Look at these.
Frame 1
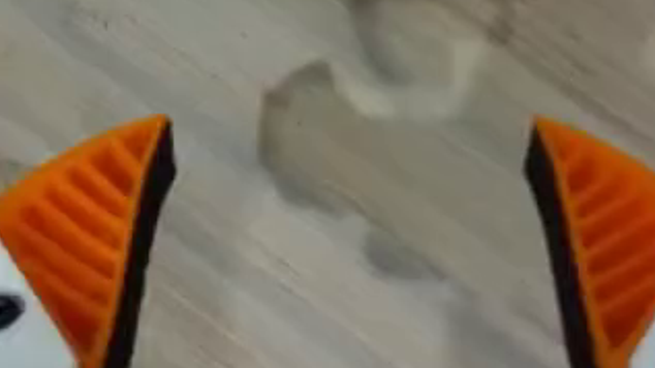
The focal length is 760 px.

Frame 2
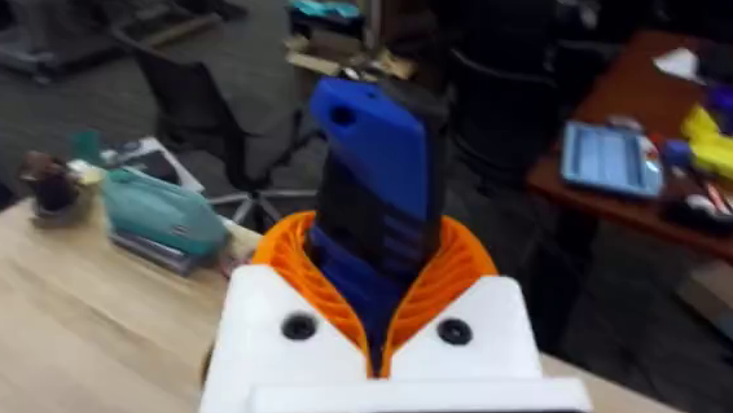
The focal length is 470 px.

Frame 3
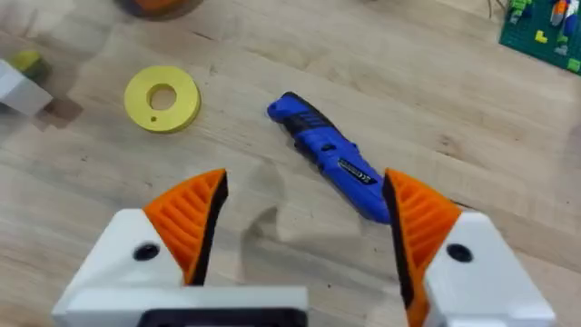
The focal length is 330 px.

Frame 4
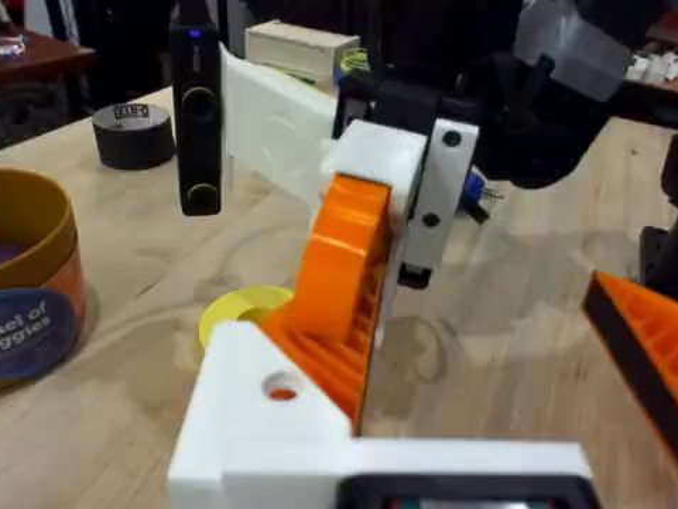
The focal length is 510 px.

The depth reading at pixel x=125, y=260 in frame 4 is 17.8 inches.
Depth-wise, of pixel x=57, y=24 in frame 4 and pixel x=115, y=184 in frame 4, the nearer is pixel x=115, y=184 in frame 4.
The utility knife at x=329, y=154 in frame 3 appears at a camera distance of 15.3 inches.
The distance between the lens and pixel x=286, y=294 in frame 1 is 14.1 inches.
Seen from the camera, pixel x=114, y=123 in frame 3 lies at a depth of 16.4 inches.
